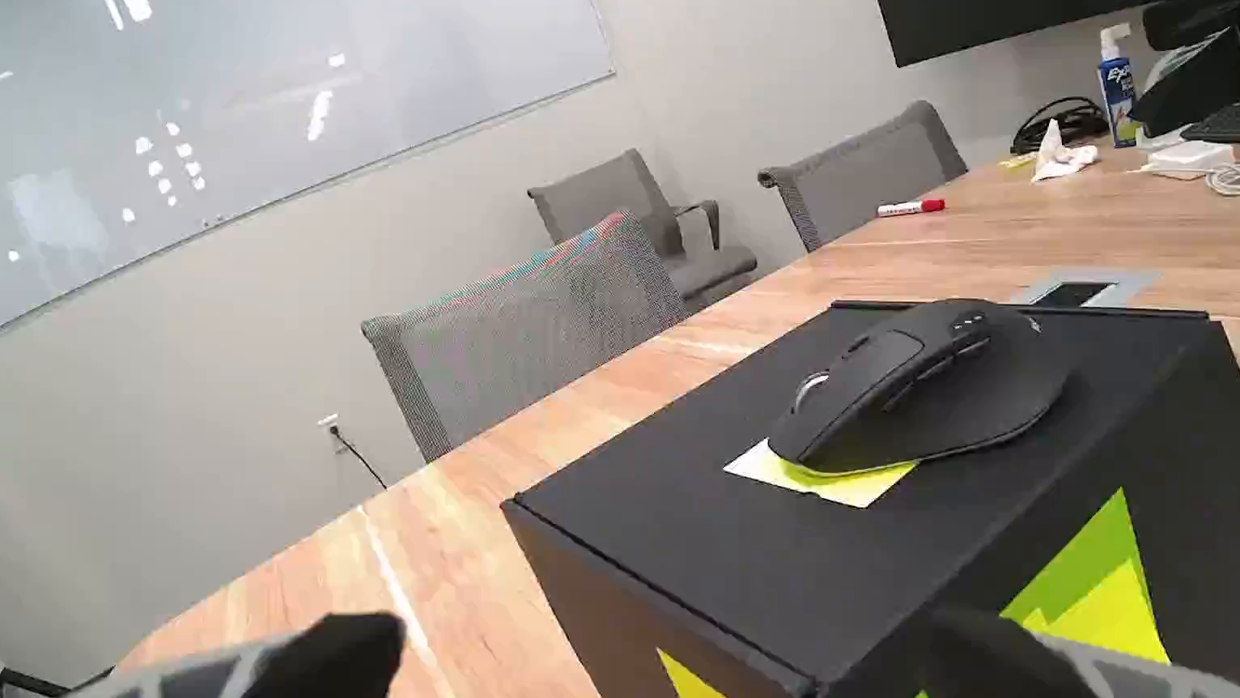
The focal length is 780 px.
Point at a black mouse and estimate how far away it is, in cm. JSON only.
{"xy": [856, 417], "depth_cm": 26.9}
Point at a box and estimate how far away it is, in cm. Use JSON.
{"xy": [734, 612], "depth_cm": 22.6}
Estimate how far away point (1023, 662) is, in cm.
8.6
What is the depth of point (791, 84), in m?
2.094
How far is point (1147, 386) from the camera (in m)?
0.251
